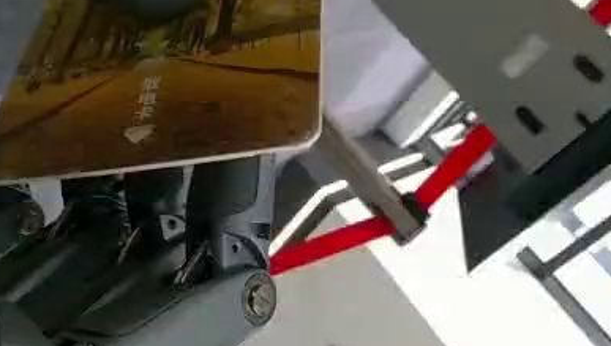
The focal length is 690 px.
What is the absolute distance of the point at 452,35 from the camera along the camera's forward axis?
1.065 metres

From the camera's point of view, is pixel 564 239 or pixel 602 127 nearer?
pixel 602 127

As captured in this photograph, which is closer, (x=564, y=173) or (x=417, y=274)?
(x=564, y=173)

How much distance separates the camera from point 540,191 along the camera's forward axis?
982mm

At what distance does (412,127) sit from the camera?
3.748m

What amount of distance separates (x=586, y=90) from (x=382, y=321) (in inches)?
91.63

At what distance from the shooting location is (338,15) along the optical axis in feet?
8.058

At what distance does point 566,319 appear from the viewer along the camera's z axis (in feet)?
11.758

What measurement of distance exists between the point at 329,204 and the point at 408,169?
0.606 metres

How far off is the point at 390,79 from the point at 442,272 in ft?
3.078

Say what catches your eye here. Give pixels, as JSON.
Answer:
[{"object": "card", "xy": [169, 41]}]

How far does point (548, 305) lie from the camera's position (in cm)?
359.2

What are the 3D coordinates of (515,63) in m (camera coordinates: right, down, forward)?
(0.294, -0.156, 1.020)

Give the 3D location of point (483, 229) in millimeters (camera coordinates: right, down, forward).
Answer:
(258, 83, 1055)

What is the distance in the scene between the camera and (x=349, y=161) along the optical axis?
141.3cm

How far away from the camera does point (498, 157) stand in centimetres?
115.8

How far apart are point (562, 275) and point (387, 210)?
2.612 metres
